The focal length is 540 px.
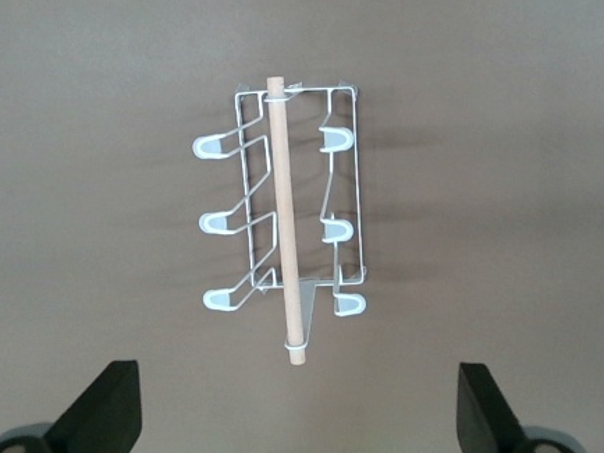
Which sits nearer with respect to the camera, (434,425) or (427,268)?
(427,268)

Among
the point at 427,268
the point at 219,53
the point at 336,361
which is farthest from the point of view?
the point at 336,361

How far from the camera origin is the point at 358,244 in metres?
0.64

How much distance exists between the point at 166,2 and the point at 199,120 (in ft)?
0.43

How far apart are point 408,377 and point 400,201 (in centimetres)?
22.5

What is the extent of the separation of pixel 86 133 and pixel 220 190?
0.17 m

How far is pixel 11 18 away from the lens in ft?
1.97

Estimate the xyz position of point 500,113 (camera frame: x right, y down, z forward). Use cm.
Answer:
(22.1, -12.6, 58.2)

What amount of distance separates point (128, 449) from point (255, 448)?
2.039 ft

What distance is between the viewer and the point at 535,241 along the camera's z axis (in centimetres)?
61.9

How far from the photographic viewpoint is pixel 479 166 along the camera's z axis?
23.64 inches

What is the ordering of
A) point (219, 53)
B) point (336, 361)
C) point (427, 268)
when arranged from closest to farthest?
point (219, 53) → point (427, 268) → point (336, 361)

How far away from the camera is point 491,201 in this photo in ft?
2.00

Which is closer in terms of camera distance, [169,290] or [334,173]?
[334,173]

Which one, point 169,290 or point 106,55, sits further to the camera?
point 169,290

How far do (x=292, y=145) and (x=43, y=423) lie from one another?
1.620 feet

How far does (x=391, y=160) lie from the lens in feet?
1.99

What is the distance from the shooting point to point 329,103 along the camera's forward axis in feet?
1.94

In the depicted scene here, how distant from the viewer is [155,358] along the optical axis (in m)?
0.70

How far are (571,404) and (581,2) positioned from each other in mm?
482

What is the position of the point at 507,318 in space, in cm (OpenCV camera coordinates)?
(24.9, 11.1, 64.7)

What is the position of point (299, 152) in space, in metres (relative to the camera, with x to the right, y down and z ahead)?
(-0.002, -0.085, 0.613)

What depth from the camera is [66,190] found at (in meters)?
0.65
